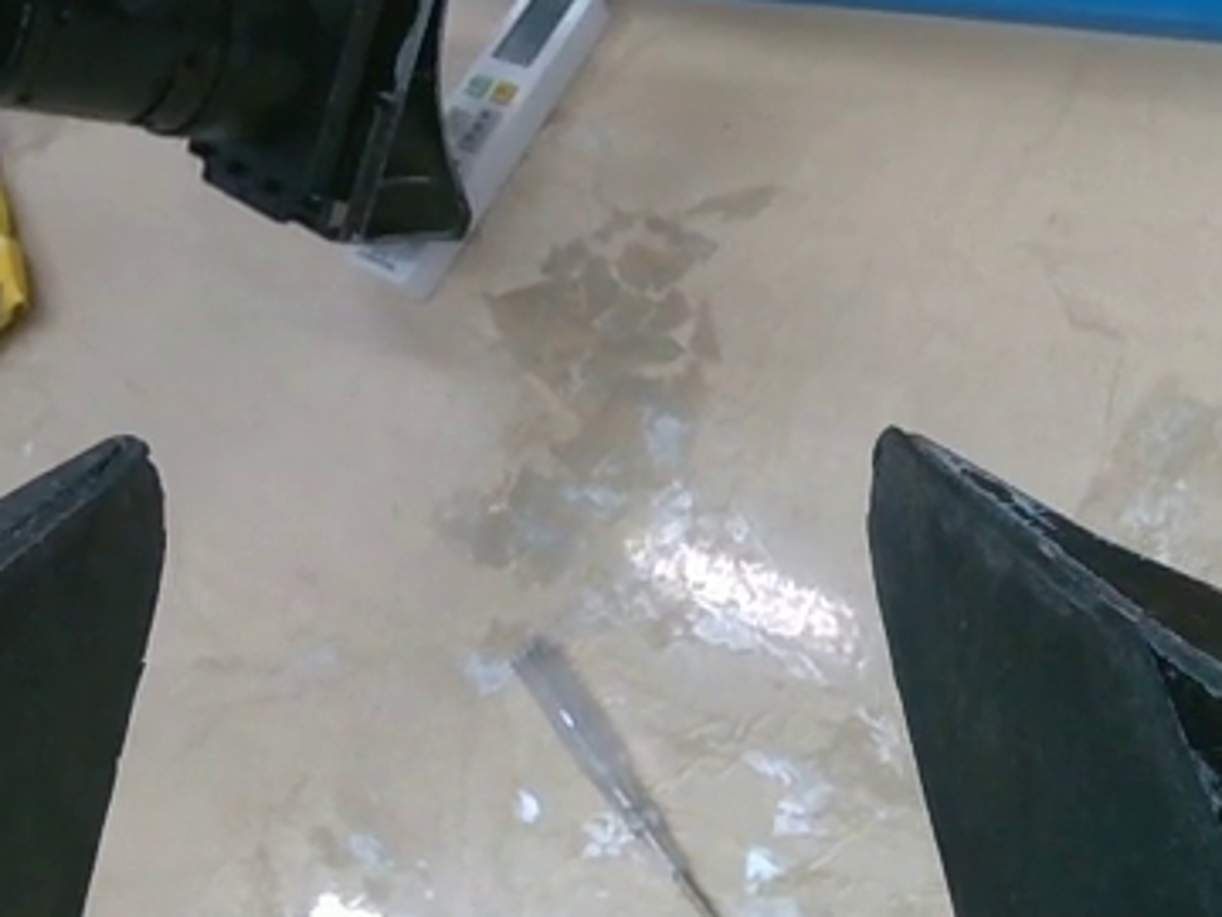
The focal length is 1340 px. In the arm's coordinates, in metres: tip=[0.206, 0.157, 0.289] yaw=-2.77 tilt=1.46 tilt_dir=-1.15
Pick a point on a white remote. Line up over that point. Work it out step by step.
White remote: pixel (514, 86)
Where the gripper would land: (961, 866)
Offset right in the image ≈ -0.122 m
Offset up in the image ≈ 0.302 m
Image right, in the arm's axes = (cos(yaw), sin(yaw)) = (cos(-2.77), sin(-2.77)) = (-0.932, -0.363)
Image up, in the arm's axes = (-sin(yaw), cos(yaw)) = (0.363, -0.932)
Move = offset right × image right + offset up × image up = -0.122 × (-0.932, -0.363) + 0.302 × (0.363, -0.932) = (0.223, -0.237) m
New position = tip + move = (0.206, 0.157) + (0.223, -0.237) = (0.429, -0.080) m
Distance to move = √(0.223² + (-0.237)²) = 0.325 m
Already lined up (within 0.02 m)? 0.325 ≥ 0.02, so no
